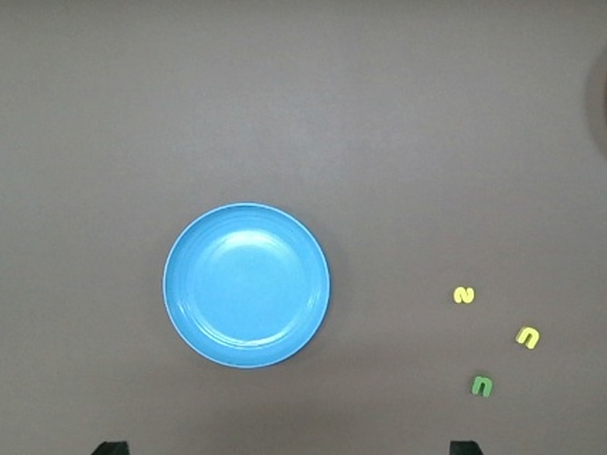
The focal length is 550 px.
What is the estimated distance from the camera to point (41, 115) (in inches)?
26.50

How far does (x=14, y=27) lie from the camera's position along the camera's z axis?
0.672 meters

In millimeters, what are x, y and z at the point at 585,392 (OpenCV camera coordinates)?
(362, 212, 672)

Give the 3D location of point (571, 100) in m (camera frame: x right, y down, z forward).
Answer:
(0.334, -0.159, 0.666)

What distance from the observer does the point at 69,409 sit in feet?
2.223

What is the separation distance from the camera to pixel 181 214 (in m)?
0.673

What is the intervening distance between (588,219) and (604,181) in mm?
52

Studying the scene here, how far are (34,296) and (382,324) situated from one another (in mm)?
431

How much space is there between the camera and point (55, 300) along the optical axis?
2.218ft

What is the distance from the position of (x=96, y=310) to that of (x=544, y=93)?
2.025 ft

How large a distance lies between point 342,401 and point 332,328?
9.4cm

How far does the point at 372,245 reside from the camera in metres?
0.671

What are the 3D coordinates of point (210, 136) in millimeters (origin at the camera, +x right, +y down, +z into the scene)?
(-112, -110, 672)

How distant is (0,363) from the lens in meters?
0.678

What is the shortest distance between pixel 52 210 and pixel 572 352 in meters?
0.673

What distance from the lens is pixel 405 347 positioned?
0.673 m

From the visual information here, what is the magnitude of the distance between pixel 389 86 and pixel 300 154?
0.450ft

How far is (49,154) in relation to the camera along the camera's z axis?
0.674m
